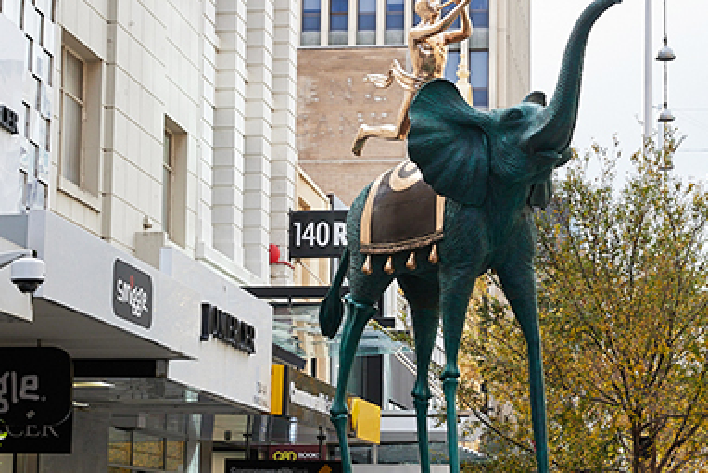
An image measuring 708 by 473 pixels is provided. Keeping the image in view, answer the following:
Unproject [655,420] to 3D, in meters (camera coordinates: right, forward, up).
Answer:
(3.76, 18.69, -2.29)

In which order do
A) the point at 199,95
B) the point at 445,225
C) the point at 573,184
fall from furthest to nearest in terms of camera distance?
1. the point at 199,95
2. the point at 573,184
3. the point at 445,225

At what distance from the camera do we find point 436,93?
1035cm

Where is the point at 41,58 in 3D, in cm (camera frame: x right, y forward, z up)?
(-330, 1669, 188)

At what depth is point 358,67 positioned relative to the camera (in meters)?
61.3

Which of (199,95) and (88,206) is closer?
(88,206)

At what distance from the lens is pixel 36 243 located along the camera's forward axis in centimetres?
1066

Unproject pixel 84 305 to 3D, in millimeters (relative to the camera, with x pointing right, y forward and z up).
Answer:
(-1968, 11348, -510)

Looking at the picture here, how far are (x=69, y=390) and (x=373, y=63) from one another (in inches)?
1990

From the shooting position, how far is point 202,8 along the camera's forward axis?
76.5ft

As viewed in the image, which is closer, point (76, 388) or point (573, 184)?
point (76, 388)

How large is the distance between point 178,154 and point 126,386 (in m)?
6.70

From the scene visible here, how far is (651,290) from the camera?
18.3 metres

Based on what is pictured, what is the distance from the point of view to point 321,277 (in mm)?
35659

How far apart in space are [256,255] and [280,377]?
24.0 feet

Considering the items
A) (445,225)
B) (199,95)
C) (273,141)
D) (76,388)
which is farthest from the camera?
(273,141)

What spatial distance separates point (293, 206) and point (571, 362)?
11.2m

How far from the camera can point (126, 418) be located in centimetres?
1981

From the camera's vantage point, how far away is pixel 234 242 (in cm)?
2466

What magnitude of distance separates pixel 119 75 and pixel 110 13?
30.0 inches

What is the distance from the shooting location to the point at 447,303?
1032 centimetres

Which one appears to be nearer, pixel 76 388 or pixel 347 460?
pixel 347 460

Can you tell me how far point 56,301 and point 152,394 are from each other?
6.18 m
